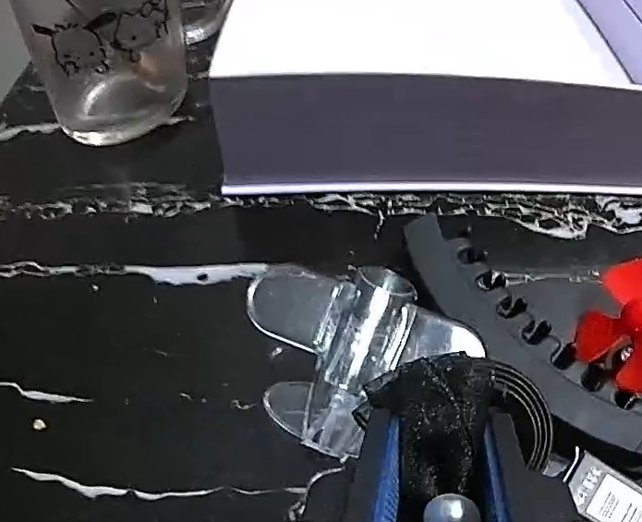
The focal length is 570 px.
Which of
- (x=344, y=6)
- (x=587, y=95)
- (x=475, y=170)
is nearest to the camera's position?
(x=587, y=95)

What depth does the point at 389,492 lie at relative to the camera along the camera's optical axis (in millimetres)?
94

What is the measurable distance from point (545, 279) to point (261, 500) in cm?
13.2

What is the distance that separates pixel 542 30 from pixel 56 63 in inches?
11.05

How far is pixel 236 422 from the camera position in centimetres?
17.9

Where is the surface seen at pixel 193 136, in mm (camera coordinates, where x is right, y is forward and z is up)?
(-64, 269, 60)

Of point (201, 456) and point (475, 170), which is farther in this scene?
point (475, 170)

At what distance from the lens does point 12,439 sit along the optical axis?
0.580 feet

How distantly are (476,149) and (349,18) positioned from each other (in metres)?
0.16

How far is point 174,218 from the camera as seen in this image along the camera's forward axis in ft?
0.77

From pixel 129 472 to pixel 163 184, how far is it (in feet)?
0.42

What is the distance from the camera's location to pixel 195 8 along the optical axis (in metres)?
0.36

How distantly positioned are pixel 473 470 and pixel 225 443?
94 mm

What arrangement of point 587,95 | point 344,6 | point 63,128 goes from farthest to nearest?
point 344,6 > point 63,128 > point 587,95

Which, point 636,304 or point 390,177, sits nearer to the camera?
point 636,304

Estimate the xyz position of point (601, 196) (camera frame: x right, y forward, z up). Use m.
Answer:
(0.126, 0.234, 0.031)

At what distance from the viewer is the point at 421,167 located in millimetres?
229

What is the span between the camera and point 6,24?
25.57 inches

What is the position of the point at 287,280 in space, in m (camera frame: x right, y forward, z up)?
(-0.012, 0.210, -0.007)

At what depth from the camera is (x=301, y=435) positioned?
174mm

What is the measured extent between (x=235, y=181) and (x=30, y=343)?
108 mm

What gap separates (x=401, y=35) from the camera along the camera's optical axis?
0.31 meters

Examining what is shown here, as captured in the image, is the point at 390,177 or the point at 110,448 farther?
the point at 390,177
